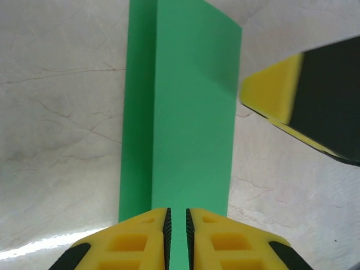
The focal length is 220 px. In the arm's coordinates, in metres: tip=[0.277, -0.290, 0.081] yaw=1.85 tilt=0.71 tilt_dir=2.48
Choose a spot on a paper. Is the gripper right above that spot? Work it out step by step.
Paper: pixel (185, 112)
Spot straight below the gripper: (123, 185)
Offset right in the image ≈ 0.047 m
Offset up in the image ≈ 0.047 m
Image right, in the arm's axes = (cos(yaw), sin(yaw)) = (cos(1.85), sin(1.85)) = (-0.276, 0.961)
Image up, in the arm's axes = (-sin(yaw), cos(yaw)) = (-0.961, -0.276)
Move = offset right * image right + offset up * image up = 0.047 * (-0.276, 0.961) + 0.047 * (-0.961, -0.276) = (-0.058, 0.032) m
Goal = tip + move = (0.277, -0.290) + (-0.058, 0.032) = (0.219, -0.258) m
Distance to move = sqrt((-0.058)^2 + 0.032^2) = 0.066 m
Lined up (within 0.02 m)? 0.066 >= 0.02, so no
